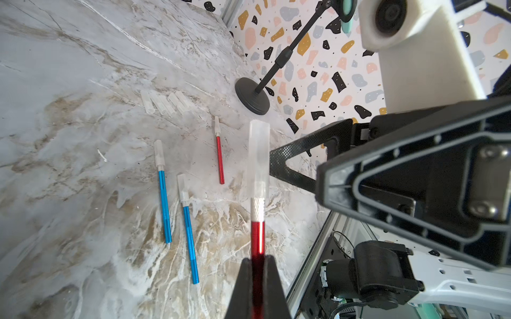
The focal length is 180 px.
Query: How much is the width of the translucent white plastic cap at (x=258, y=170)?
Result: 1.2 centimetres
